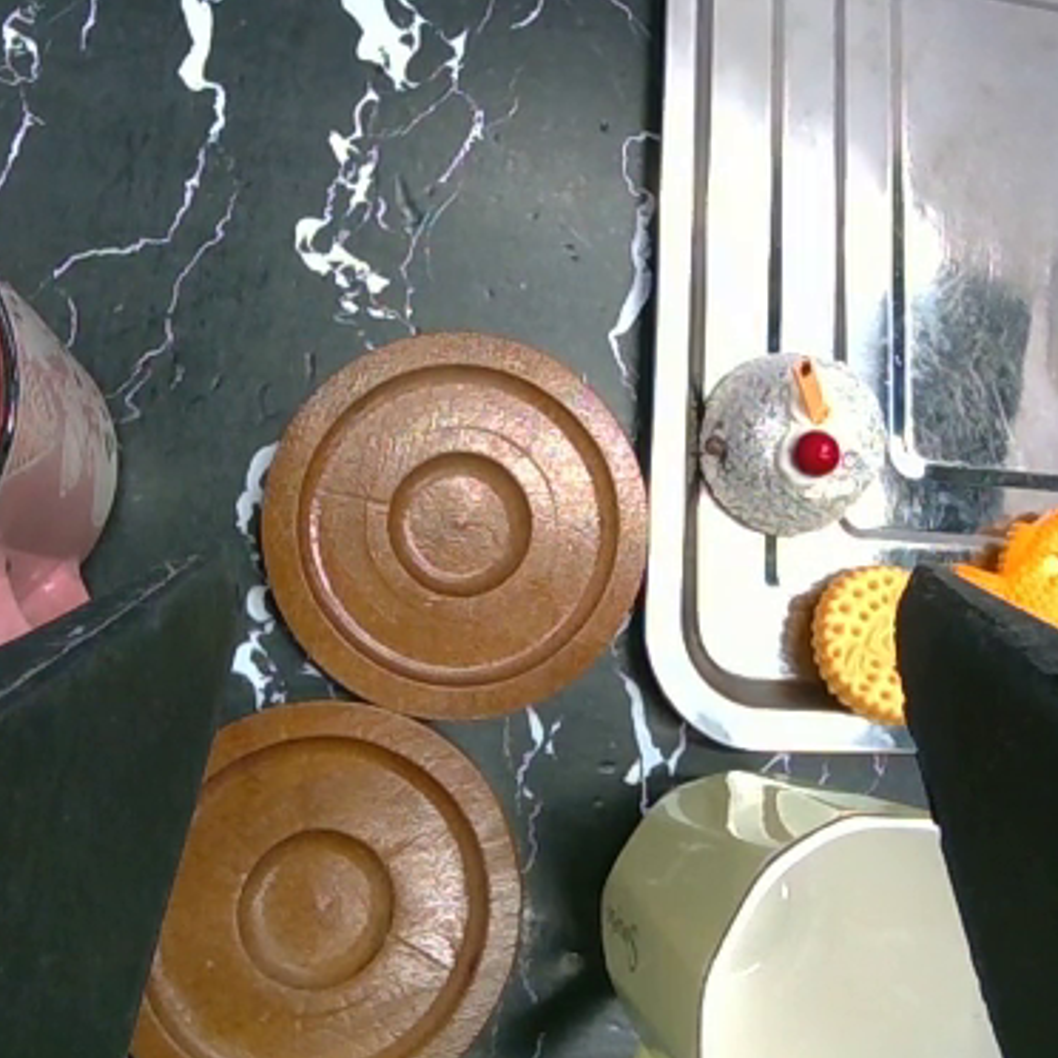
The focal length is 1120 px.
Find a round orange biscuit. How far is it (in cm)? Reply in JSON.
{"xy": [857, 612], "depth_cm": 33.1}
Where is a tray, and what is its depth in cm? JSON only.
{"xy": [996, 146], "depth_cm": 38.7}
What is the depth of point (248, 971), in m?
0.29
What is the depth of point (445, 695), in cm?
30.6
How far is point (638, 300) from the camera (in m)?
0.35
